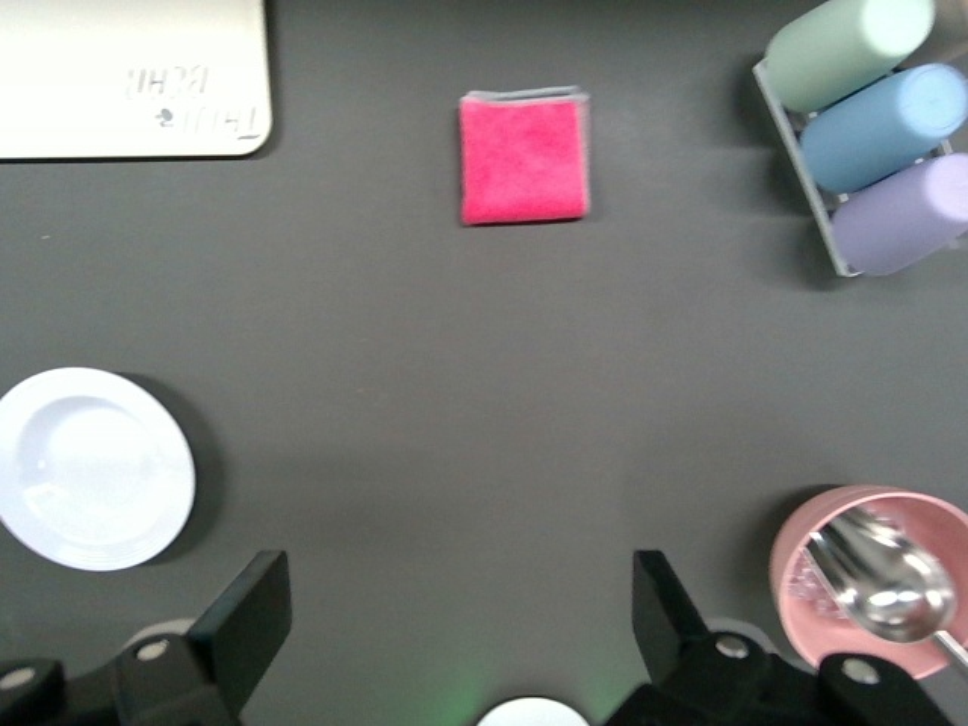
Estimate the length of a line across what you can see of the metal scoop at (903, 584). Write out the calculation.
Real size ≈ 9.2 cm
Edge pixels: (871, 631), (927, 552)
Size in the image = √((927 − 871)² + (631 − 552)²) = 97 px
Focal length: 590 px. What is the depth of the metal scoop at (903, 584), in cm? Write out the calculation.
Depth = focal length × real size / size in the image = 590 × 9.2 / 97 = 56.0 cm
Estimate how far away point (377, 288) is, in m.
0.595
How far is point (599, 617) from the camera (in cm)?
64.8
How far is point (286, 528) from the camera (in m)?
0.643
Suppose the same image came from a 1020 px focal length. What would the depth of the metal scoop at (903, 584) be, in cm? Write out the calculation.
Depth = focal length × real size / size in the image = 1020 × 9.2 / 97 = 96.7 cm
